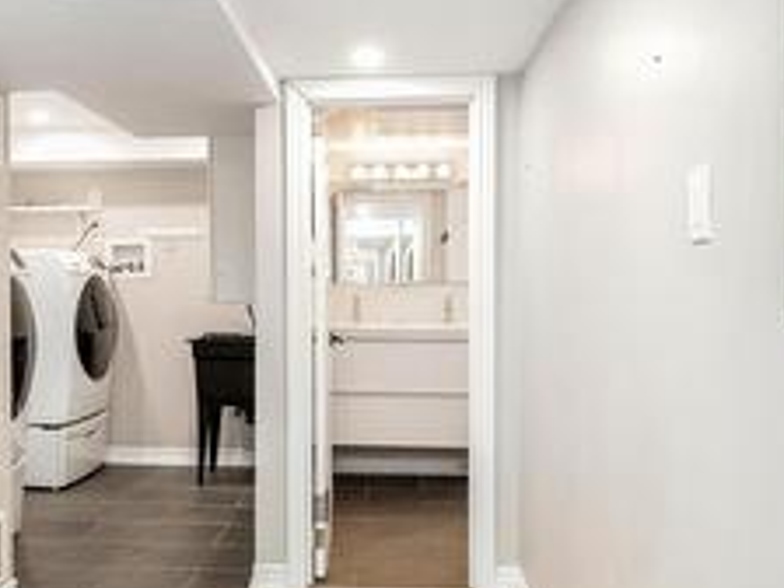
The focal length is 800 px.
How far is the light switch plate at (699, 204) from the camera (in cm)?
140.1
